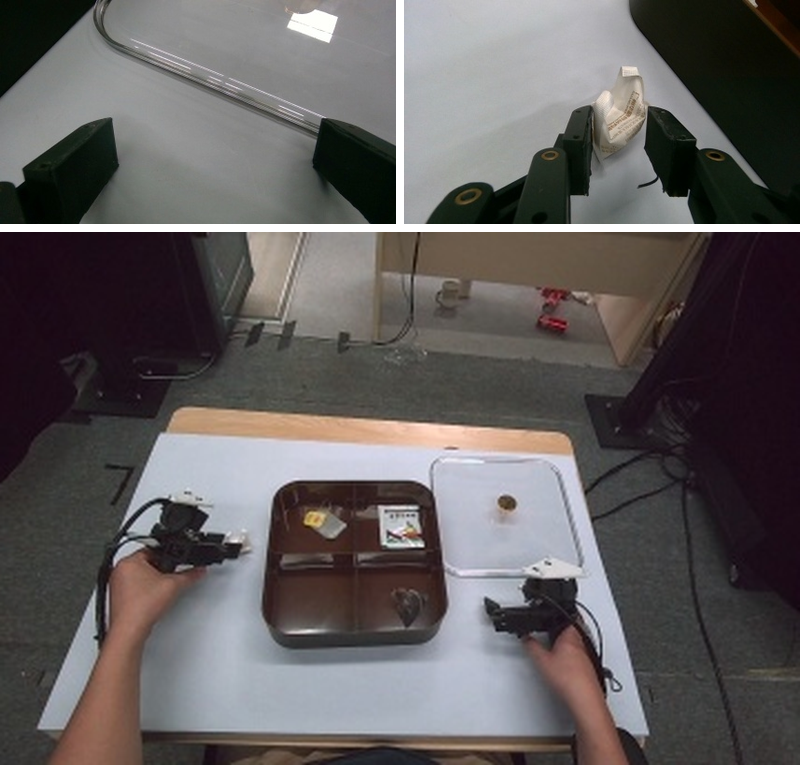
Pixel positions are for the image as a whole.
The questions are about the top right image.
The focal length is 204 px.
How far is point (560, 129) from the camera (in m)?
0.120
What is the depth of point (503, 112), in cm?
11.8
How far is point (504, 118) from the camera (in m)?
0.117
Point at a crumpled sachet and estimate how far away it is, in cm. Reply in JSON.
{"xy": [619, 114], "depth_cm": 9.7}
